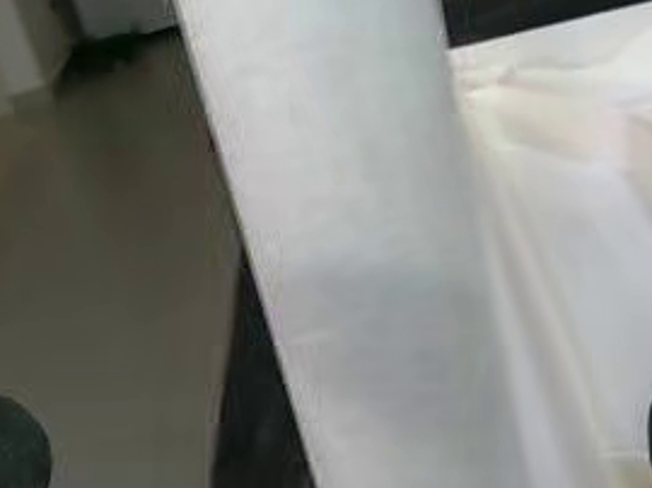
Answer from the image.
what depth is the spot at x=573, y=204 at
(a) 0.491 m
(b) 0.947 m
(a)
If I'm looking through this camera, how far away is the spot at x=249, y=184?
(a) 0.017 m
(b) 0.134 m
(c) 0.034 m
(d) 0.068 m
(b)
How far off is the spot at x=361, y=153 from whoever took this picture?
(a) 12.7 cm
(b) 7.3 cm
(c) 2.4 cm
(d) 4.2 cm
(a)
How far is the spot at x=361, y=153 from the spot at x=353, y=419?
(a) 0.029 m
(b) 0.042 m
(b)
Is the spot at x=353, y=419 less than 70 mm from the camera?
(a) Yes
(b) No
(b)
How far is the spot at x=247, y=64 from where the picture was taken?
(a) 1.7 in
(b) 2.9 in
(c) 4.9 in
(c)
